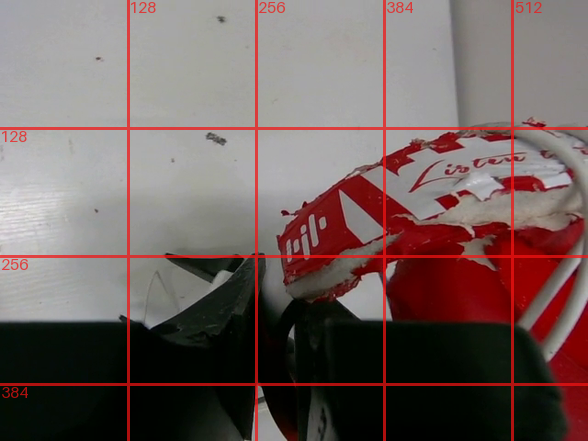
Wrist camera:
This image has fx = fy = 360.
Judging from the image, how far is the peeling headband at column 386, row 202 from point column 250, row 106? 19.0 inches
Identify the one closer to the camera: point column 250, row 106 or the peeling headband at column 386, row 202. The peeling headband at column 386, row 202
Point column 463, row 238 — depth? 2.9 inches
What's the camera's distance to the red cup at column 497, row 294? 3.4 inches
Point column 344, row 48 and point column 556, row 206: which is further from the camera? Point column 344, row 48
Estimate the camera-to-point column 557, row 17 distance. 24.5 inches
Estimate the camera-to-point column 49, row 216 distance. 15.7 inches
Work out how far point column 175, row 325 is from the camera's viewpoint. 3.1 inches
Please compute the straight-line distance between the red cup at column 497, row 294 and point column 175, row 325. 3.0 inches
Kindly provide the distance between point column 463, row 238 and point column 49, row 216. 17.7 inches
